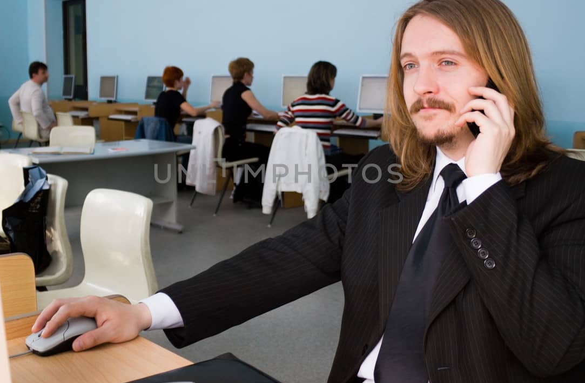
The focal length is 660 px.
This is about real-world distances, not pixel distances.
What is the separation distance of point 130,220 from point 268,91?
4.79 meters

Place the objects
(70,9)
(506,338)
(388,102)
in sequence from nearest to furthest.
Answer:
(506,338), (388,102), (70,9)

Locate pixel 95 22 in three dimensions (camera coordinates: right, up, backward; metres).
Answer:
(-2.76, 2.37, -9.16)

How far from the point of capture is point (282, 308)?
3.32 meters

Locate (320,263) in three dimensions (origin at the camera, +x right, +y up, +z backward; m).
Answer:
(0.05, -0.14, -1.29)

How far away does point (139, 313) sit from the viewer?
42.1 inches

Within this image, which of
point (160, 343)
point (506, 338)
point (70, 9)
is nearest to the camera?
point (506, 338)

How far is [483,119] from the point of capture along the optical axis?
1047 millimetres

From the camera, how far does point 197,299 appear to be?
1.13 metres

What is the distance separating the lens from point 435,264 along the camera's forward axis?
111 centimetres

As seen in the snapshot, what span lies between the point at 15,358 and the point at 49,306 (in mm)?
91

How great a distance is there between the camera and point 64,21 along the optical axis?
410 inches

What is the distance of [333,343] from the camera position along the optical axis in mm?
2916

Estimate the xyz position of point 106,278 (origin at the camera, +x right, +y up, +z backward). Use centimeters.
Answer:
(-65, -30, -231)

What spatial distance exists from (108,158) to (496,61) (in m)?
3.70

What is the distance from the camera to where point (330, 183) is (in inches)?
218

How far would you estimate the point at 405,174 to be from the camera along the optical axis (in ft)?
4.29

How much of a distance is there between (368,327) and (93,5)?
8.95 meters

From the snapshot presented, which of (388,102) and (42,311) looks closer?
(42,311)

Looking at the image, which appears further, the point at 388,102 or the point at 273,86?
the point at 273,86

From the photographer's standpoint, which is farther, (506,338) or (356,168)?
(356,168)

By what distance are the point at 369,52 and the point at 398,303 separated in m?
4.92

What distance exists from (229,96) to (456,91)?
5022 mm
